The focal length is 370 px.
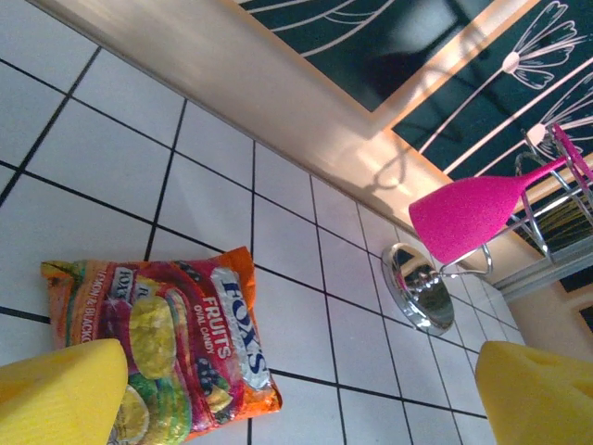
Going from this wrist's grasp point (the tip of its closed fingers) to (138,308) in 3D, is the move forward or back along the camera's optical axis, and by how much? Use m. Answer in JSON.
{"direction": "forward", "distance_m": 0.134}

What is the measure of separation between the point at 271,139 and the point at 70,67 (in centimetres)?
25.7

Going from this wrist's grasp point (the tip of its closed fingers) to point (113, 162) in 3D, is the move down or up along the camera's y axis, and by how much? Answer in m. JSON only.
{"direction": "up", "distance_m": 0.088}

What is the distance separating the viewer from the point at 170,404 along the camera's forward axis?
0.212 meters

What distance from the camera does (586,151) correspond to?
602mm

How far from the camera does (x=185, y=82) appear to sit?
45.0 centimetres

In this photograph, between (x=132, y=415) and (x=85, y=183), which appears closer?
(x=132, y=415)

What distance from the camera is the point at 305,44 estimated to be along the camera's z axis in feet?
1.430

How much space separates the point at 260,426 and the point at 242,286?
10.7cm

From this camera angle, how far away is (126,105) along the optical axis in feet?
1.199

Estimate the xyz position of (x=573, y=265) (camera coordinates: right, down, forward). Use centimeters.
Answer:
(61.4, 9.0, 80.1)

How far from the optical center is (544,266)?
0.833m

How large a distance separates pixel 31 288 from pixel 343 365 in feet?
0.901

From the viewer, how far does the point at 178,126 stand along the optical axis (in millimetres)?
401

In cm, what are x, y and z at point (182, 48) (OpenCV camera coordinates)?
(-13.1, -20.4, 42.3)

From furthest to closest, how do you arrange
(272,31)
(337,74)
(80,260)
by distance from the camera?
(337,74)
(272,31)
(80,260)

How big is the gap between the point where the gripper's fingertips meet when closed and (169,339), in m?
0.164

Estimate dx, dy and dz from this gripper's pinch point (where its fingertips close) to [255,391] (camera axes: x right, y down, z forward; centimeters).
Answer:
(-2.9, 8.3, 16.2)

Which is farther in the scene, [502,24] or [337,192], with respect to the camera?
[337,192]

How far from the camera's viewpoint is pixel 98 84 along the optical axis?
355 millimetres

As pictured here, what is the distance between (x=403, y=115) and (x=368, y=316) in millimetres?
289

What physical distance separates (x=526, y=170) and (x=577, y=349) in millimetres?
426

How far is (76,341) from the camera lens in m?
0.203

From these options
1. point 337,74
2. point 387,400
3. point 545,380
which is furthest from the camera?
point 337,74

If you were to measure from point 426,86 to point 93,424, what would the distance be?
0.523m

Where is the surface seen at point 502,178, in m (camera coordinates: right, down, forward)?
(0.222, -0.049, 0.389)

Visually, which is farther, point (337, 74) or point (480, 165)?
point (480, 165)
